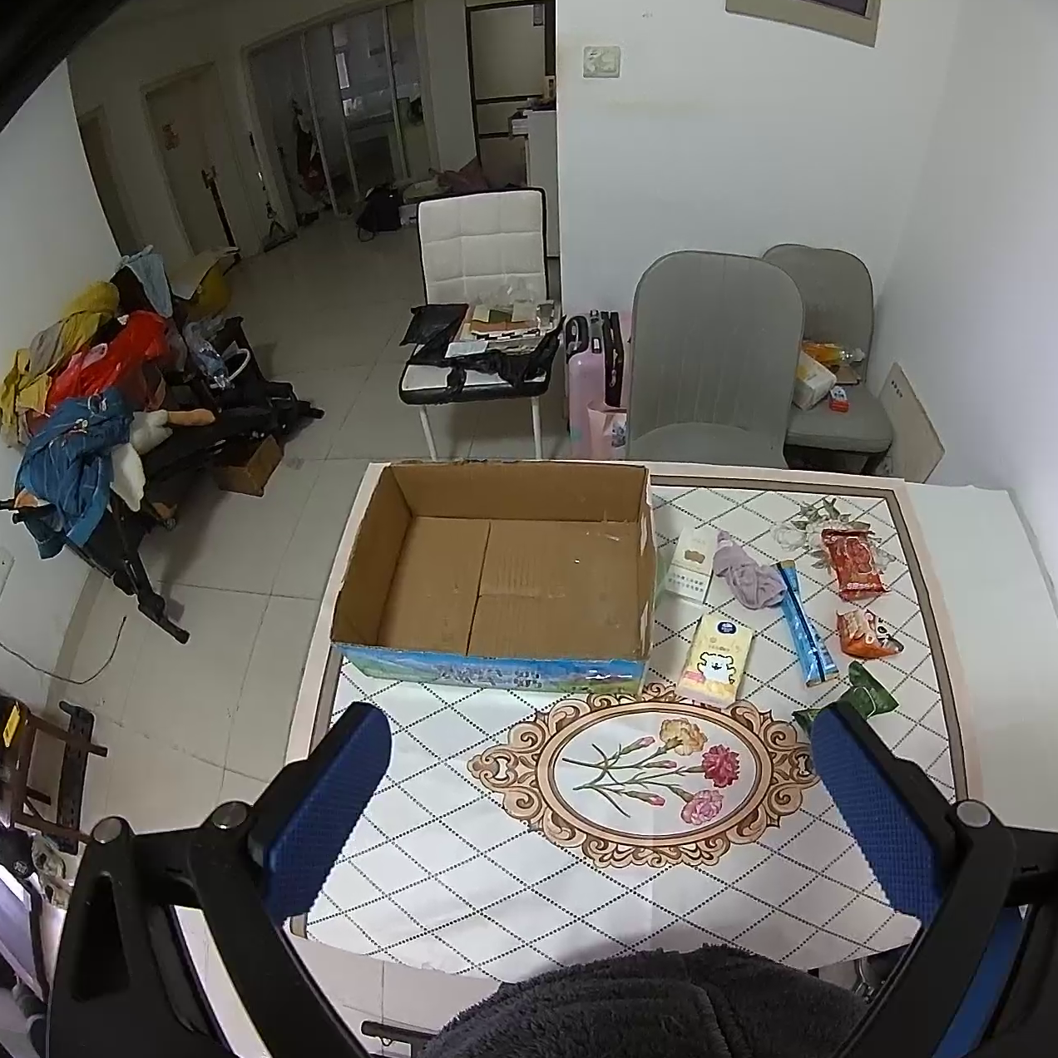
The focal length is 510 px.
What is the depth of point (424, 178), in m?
3.11
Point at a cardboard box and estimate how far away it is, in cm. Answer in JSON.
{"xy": [242, 467], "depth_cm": 156.1}
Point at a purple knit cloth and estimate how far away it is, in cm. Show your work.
Location: (754, 584)
Opposite edges: (715, 555), (779, 602)
Size in the image = √((779 − 715)² + (602 − 555)²) = 79 px
True size ≈ 10.2 cm
Distance from the camera = focal length × true size ÷ size in the image = 510 × 10.2 ÷ 79 = 65.8 cm
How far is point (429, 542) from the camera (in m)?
0.67
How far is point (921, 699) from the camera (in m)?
0.55
